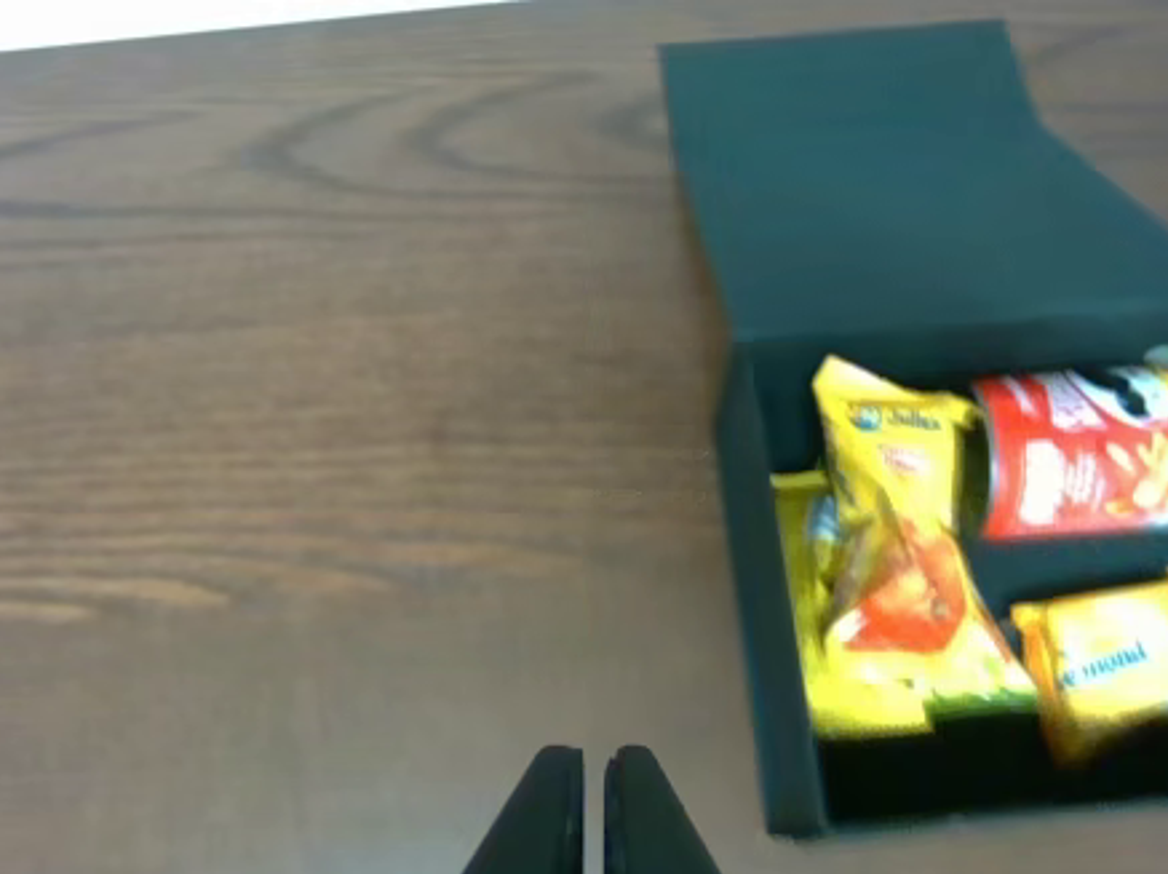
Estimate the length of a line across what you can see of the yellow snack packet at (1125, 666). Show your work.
Actual size ≈ 5.1 cm
Edges: (1102, 591), (1143, 721)
Apparent size = √((1143 - 1102)² + (721 - 591)²) = 136 px
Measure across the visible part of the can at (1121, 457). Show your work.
Actual size ≈ 6.5 cm
Edges: (1116, 366), (1126, 531)
Apparent size = √((1126 - 1116)² + (531 - 366)²) = 165 px
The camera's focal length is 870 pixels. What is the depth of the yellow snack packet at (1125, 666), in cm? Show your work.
Distance = focal length · actual size / apparent size = 870 · 5.1 / 136 = 32.6 cm
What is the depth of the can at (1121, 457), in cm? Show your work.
Distance = focal length · actual size / apparent size = 870 · 6.5 / 165 = 34.3 cm
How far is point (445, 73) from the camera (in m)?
0.493
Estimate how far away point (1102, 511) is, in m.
0.334
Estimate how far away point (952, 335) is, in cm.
33.5
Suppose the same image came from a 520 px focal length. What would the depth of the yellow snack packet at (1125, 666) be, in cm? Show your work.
Distance = focal length · actual size / apparent size = 520 · 5.1 / 136 = 19.5 cm
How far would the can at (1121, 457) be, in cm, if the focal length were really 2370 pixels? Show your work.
Distance = focal length · actual size / apparent size = 2370 · 6.5 / 165 = 93.4 cm
